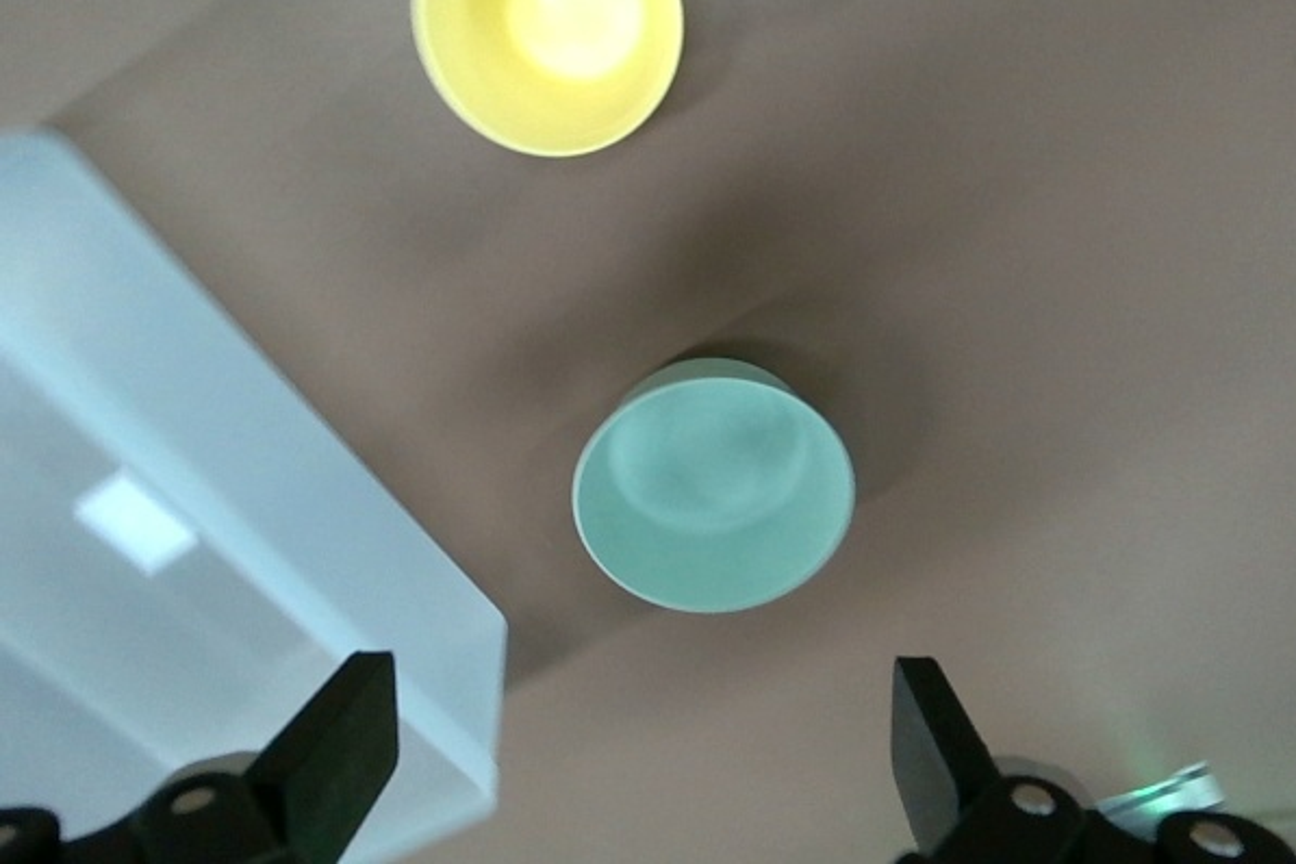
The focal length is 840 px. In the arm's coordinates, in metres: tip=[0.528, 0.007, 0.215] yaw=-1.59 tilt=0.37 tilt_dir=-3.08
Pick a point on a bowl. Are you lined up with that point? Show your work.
Bowl: at (717, 485)
Where the gripper would land: (657, 268)
Offset right in the picture ~ 0.024 m
Offset up in the picture ~ -0.115 m
Picture right, in the arm's axes = (cos(yaw), sin(yaw)) = (cos(-1.59), sin(-1.59)) = (-0.019, -1.000)
Picture up, in the arm's axes = (-sin(yaw), cos(yaw)) = (1.000, -0.019)
Move = offset right * picture right + offset up * picture up = 0.024 * (-0.019, -1.000) + (-0.115) * (1.000, -0.019) = (-0.115, -0.022) m
New position = tip + move = (0.528, 0.007) + (-0.115, -0.022) = (0.413, -0.015) m
Length of the move = sqrt((-0.115)**2 + (-0.022)**2) = 0.117 m
Lined up (within 0.02 m)? 0.117 >= 0.02, so no
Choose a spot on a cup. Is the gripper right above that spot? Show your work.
Cup: at (548, 14)
Where the gripper would land: (657, 268)
Offset right in the picture ~ -0.036 m
Offset up in the picture ~ 0.103 m
Picture right, in the arm's axes = (cos(yaw), sin(yaw)) = (cos(-1.59), sin(-1.59)) = (-0.019, -1.000)
Picture up, in the arm's axes = (-sin(yaw), cos(yaw)) = (1.000, -0.019)
Move = offset right * picture right + offset up * picture up = -0.036 * (-0.019, -1.000) + 0.103 * (1.000, -0.019) = (0.104, 0.034) m
New position = tip + move = (0.528, 0.007) + (0.104, 0.034) = (0.632, 0.041) m
Length of the move = sqrt(0.104**2 + 0.034**2) = 0.109 m
Lined up (within 0.02 m)? 0.109 >= 0.02, so no
